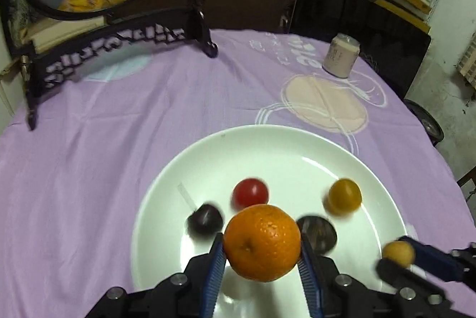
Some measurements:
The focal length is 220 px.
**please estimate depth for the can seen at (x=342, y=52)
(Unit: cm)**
37.9 cm

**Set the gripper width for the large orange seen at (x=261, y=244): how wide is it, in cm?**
3.8 cm

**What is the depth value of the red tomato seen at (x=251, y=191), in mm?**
186 mm

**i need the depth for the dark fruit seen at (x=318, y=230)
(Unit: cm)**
18.2 cm

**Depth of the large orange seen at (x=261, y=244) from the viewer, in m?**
0.097 m

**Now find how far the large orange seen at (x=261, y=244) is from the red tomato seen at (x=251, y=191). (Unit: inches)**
3.6 in

